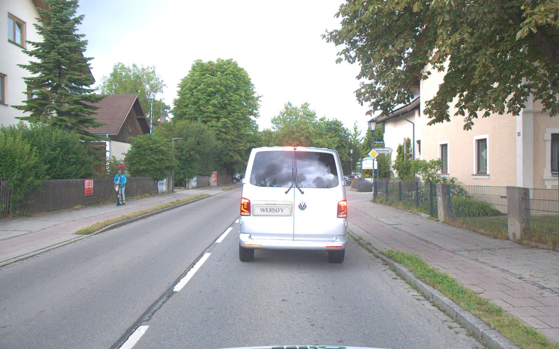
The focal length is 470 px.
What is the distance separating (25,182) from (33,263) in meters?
7.09

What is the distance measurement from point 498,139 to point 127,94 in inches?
1650

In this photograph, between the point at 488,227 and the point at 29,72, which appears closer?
the point at 488,227

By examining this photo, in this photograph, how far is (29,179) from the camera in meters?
14.6

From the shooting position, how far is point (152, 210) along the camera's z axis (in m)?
17.4

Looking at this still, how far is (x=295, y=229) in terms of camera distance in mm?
7504

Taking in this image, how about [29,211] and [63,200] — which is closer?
[29,211]

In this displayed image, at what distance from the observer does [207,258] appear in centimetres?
867

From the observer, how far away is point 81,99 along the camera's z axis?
2002 cm

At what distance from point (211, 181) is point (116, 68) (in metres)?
15.8

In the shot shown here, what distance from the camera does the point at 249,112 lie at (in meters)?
59.0

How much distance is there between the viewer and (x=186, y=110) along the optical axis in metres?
53.4

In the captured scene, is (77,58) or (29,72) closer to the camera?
(77,58)

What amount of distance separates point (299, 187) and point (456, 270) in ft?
8.78

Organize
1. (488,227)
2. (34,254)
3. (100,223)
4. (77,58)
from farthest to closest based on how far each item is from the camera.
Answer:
1. (77,58)
2. (100,223)
3. (488,227)
4. (34,254)

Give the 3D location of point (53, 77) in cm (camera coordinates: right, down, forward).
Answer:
(-985, -385, 2004)

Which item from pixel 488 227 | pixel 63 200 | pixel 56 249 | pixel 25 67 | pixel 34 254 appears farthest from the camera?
pixel 25 67

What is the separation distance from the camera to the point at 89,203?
753 inches

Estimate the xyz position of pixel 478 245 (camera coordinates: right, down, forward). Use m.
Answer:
(4.00, 1.45, 9.67)

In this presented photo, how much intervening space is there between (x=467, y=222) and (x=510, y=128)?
5.93 metres

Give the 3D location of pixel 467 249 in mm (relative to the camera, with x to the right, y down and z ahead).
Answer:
(3571, 1457, 9176)

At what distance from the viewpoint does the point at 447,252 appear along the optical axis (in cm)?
895

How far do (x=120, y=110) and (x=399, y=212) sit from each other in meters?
35.1
